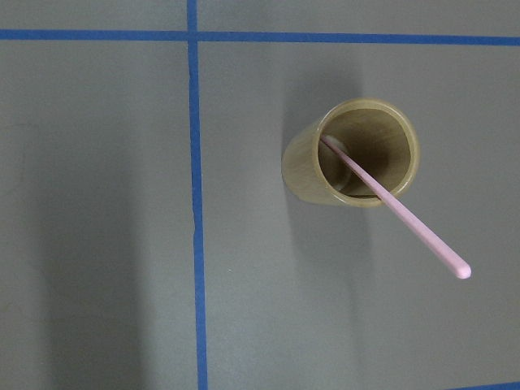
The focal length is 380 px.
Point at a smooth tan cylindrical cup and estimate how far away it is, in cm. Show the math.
Location: (305, 166)
Opposite edges: (347, 205), (354, 99)
Apparent size = √((354 − 347)² + (205 − 99)²) = 106 px
Physical size ≈ 7.8 cm
Depth = focal length × physical size ÷ apparent size = 380 × 7.8 ÷ 106 = 28.0 cm
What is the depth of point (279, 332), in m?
0.401
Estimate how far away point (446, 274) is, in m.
0.421
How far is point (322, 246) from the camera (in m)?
0.405
